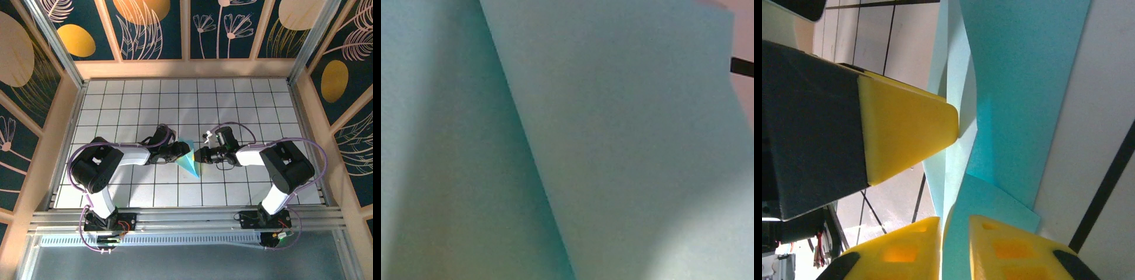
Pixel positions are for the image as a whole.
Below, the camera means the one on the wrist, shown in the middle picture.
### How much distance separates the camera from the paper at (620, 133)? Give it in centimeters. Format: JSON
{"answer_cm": 7.3}

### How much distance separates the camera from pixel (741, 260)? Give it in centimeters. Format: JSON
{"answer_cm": 8.0}

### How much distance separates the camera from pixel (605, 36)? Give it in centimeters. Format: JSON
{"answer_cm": 7.4}

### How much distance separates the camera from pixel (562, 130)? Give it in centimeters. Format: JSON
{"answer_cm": 7.4}

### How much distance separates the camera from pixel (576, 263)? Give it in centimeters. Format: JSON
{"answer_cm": 7.9}

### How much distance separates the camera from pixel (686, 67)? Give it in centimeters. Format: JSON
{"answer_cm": 7.6}

